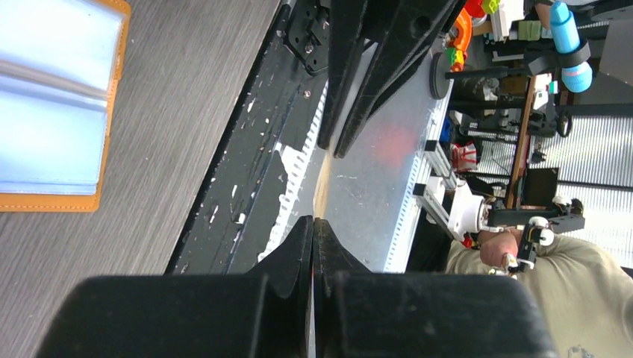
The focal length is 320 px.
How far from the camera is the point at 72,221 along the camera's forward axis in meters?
0.233

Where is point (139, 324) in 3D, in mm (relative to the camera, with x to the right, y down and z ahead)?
(-17, 14, 30)

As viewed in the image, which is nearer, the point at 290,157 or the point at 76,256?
the point at 76,256

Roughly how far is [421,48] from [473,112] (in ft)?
13.238

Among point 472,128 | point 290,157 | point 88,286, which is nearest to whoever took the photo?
point 88,286

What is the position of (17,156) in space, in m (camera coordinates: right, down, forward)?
(-0.187, -0.014, 0.199)

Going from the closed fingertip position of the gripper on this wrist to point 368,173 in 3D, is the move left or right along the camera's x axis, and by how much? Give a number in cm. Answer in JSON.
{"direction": "right", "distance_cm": 9.5}

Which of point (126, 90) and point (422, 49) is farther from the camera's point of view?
point (126, 90)

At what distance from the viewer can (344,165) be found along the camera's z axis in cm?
50.8

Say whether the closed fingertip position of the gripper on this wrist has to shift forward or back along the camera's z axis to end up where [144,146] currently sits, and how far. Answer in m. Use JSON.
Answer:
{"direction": "forward", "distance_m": 0.119}

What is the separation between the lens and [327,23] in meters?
0.418

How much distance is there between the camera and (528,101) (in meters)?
2.696

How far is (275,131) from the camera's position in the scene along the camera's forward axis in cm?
38.3

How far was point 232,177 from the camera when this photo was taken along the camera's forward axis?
13.50 inches

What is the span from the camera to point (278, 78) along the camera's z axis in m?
0.379

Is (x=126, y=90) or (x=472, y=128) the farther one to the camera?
(x=472, y=128)

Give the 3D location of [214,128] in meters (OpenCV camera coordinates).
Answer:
(-0.101, -0.051, 0.319)

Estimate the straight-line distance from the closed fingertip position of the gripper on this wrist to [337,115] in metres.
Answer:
0.059

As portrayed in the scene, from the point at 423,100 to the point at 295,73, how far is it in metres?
0.443

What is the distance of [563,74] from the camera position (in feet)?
2.075

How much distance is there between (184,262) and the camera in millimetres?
309

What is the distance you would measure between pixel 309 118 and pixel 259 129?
8.6 centimetres

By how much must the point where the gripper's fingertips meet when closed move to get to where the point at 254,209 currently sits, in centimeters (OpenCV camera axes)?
(-6.8, 1.5, 21.9)

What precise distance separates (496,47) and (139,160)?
5.428 metres

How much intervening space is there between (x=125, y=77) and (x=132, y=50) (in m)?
0.022

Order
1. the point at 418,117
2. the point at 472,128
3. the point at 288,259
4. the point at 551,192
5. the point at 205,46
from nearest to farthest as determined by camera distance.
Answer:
the point at 288,259, the point at 205,46, the point at 418,117, the point at 551,192, the point at 472,128
